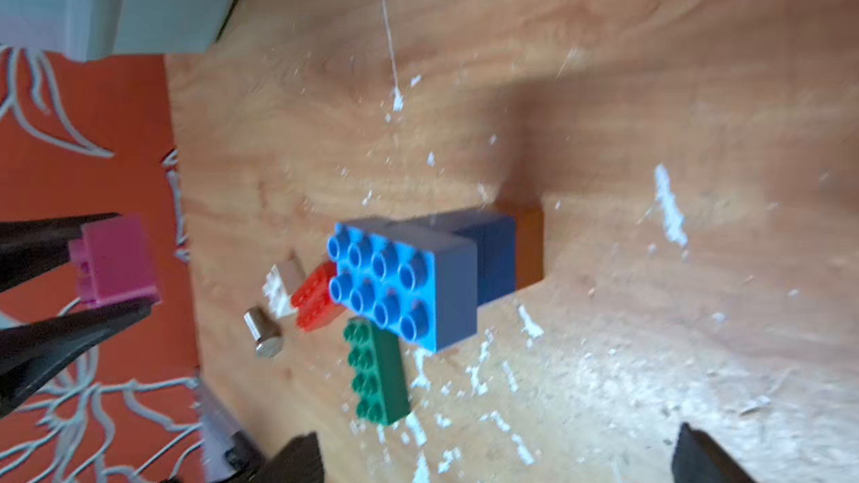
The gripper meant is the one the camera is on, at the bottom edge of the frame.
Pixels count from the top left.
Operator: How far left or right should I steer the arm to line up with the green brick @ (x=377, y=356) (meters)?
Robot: 0.079 left
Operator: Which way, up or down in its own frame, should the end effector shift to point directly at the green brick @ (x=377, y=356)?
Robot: down
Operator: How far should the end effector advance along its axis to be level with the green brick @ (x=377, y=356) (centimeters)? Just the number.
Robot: 15.7
